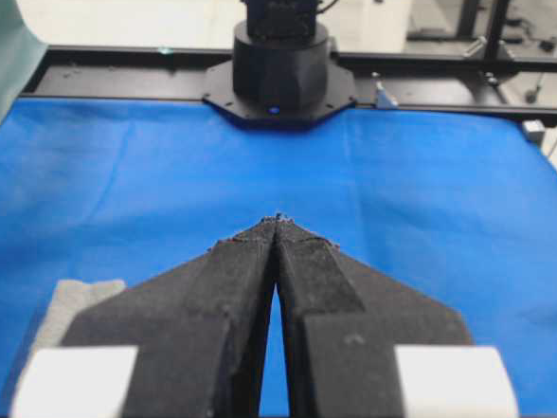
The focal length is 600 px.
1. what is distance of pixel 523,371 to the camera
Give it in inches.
Looks like 17.6 in.
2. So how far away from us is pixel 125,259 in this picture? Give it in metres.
It's 0.541 m away.
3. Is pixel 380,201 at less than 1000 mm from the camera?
yes
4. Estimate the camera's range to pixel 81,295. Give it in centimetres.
That's 46.7 cm.
